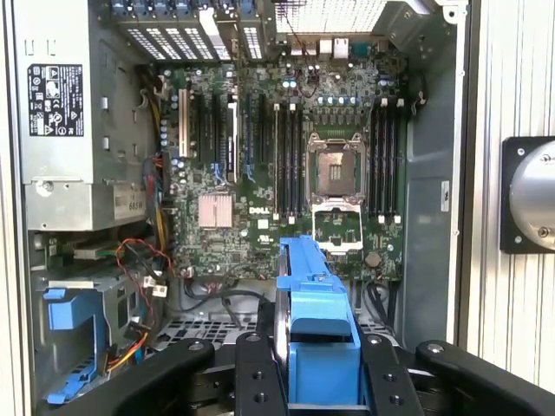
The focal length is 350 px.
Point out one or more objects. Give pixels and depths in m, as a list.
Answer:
- motherboard [285,174]: 0.451 m
- blue carrier rail [316,329]: 0.100 m

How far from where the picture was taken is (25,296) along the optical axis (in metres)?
0.326

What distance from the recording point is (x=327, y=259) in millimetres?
457

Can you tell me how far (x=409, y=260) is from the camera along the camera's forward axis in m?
0.439

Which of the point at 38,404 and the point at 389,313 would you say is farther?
the point at 389,313

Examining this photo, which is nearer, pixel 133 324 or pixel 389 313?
pixel 133 324

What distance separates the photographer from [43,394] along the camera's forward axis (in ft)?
1.121

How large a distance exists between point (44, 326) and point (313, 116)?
386 millimetres

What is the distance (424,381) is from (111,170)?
33.6 centimetres

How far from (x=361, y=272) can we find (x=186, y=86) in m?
0.339

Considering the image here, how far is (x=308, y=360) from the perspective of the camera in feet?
0.326

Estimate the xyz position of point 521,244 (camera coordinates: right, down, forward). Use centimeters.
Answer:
(33.9, 4.4, 47.1)

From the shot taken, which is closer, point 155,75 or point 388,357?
point 388,357

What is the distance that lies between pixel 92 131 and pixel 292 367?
0.302 m

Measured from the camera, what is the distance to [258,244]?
0.461 m

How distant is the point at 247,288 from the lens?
1.550 feet

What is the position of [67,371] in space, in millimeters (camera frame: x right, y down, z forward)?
(-233, 177, 378)

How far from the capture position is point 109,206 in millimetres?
346
